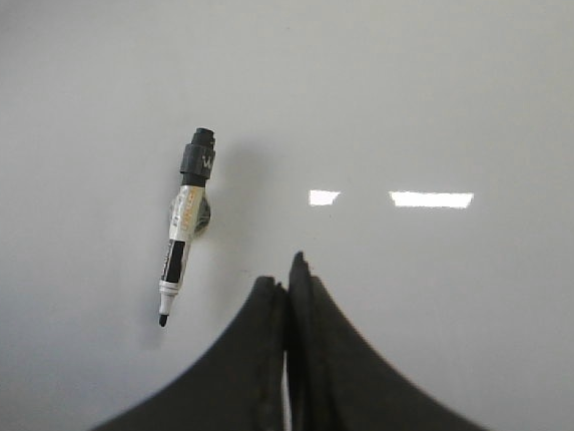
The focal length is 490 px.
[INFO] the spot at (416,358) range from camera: 35.8 cm
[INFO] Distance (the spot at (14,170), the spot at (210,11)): 18.8 cm
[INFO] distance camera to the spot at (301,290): 11.9 cm
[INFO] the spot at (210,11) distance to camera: 37.5 cm
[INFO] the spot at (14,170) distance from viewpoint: 36.3 cm
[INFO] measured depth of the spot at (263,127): 36.9 cm
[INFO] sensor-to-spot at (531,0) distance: 37.9 cm
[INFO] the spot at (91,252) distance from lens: 36.1 cm
